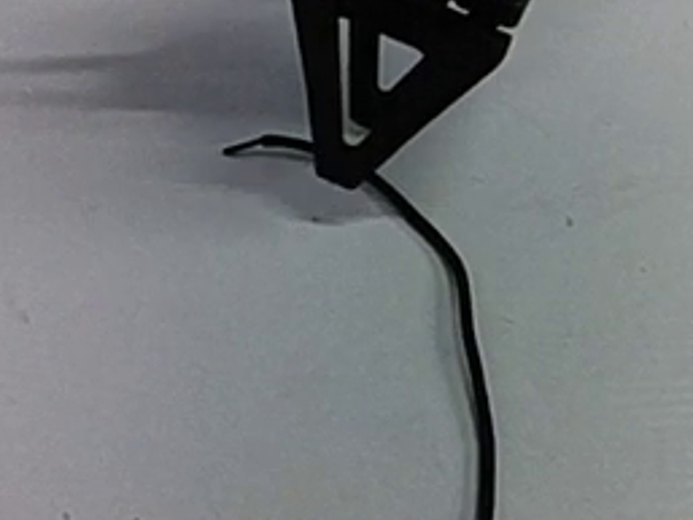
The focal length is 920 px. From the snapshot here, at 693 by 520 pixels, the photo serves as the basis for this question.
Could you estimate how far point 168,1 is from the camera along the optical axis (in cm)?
41.3

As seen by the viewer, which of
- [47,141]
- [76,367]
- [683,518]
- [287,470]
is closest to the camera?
[683,518]

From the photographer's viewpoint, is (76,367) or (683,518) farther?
(76,367)

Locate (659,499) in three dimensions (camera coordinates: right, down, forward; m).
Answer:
(0.091, 0.072, 0.254)

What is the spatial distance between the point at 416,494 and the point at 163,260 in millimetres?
128

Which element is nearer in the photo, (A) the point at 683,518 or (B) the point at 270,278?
(A) the point at 683,518

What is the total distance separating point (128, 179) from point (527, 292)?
162 mm

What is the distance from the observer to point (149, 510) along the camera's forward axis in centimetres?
28.0

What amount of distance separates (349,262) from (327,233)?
0.051ft

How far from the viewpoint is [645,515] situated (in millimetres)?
253

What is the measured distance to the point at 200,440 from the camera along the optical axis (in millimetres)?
291

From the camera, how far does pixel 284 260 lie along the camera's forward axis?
32.3 centimetres

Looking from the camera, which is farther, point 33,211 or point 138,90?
point 138,90

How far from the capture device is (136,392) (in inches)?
11.97

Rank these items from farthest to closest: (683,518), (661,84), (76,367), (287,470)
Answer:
(661,84) > (76,367) > (287,470) > (683,518)

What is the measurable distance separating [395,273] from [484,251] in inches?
1.23

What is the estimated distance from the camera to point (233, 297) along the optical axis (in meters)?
0.318

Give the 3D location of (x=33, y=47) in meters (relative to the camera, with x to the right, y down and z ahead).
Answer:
(-0.150, -0.098, 0.411)

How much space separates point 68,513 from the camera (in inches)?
11.18

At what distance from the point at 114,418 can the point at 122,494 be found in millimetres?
27

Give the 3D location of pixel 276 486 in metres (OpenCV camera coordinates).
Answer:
(-0.023, 0.069, 0.278)

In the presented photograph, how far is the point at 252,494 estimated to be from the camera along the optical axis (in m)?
0.278

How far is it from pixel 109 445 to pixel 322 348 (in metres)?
0.078
